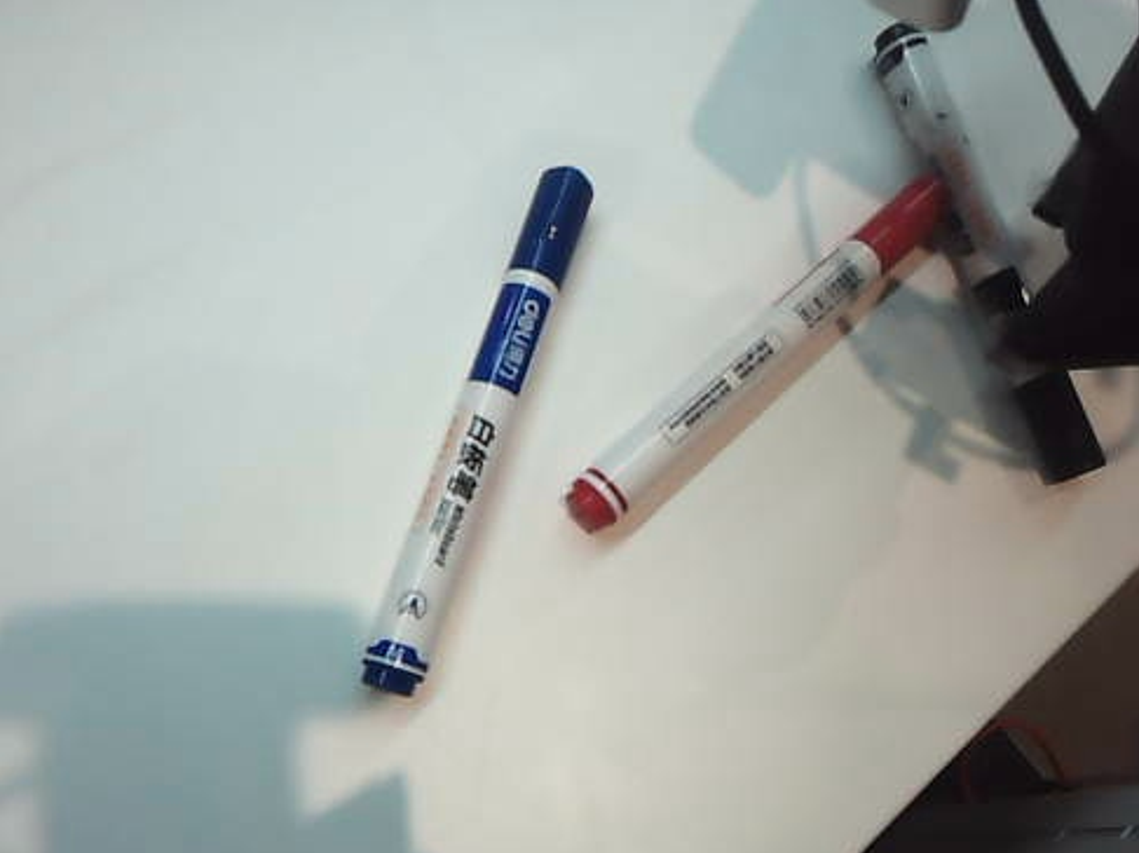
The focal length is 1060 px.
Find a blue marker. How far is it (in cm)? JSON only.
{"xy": [394, 664], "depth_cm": 25.1}
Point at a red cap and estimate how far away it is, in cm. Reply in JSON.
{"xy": [901, 226], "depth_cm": 30.7}
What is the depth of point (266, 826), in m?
0.253
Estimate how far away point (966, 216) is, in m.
0.316
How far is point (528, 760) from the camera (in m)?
0.269
